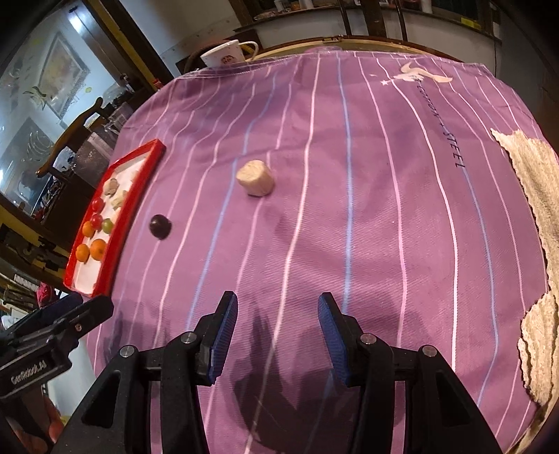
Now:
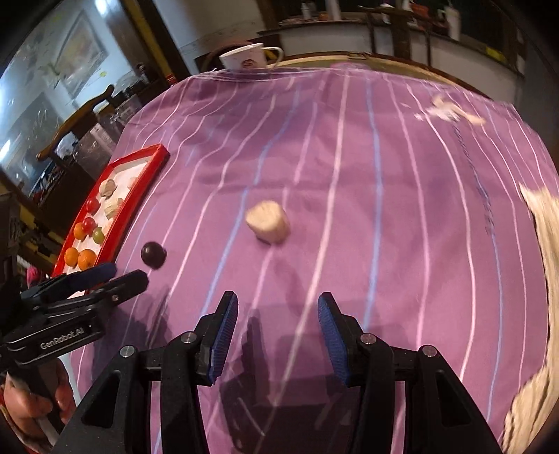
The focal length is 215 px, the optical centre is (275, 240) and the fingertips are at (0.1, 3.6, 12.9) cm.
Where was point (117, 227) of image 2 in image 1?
[124, 215]
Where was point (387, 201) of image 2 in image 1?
[357, 150]
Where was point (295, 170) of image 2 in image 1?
[276, 140]
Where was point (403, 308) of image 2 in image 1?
[381, 232]
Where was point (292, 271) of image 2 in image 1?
[280, 214]
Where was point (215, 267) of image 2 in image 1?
[214, 225]
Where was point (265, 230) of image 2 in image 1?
[253, 182]
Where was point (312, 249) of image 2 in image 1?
[296, 195]
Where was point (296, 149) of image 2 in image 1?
[276, 123]
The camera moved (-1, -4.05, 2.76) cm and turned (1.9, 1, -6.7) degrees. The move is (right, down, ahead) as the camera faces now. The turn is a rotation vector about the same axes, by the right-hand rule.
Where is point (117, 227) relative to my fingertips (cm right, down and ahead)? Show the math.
Same point in image 1: (124, 215)
Lens distortion: too large to triangulate
Estimated depth ≈ 23.1 cm
Right of the camera ≈ -21.2 cm
Down from the camera ≈ -1.8 cm
Offset = (right, down, depth) - fingertips = (-21.2, -1.8, 23.1) - (0.1, 3.6, 12.9) = (-21.3, -5.4, 10.2) cm
If I closed now, would that point be between the fingertips? no
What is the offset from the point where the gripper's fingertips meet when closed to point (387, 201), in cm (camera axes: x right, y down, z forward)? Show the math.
Same point in image 1: (357, 150)
Lens distortion: too large to triangulate
Estimated depth ≈ 17.1 cm
Right of the camera ≈ 10.0 cm
Down from the camera ≈ -3.5 cm
Offset = (right, down, depth) - fingertips = (10.0, -3.5, 17.1) - (0.1, 3.6, 12.9) = (9.9, -7.1, 4.2) cm
If I closed now, would that point be between the fingertips? no
